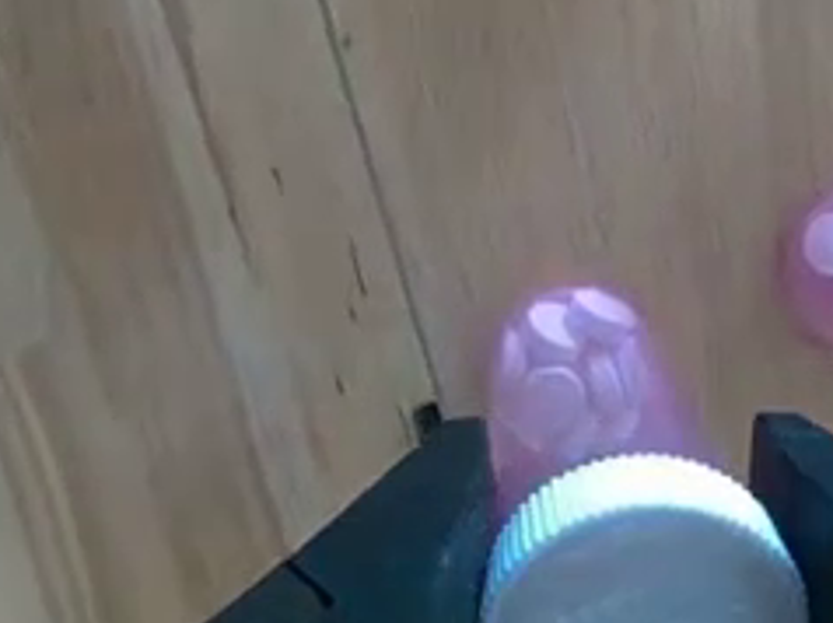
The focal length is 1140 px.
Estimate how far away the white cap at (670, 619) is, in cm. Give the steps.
True span ≈ 2.4 cm
Edge pixels: (484, 619), (803, 619)
Apparent span = 803 − 484 = 319 px
Distance from the camera = focal length × true span ÷ apparent span = 1140 × 2.4 ÷ 319 = 8.6 cm
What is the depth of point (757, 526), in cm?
8.6
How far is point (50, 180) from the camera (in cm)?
27.2
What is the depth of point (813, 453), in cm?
9.6
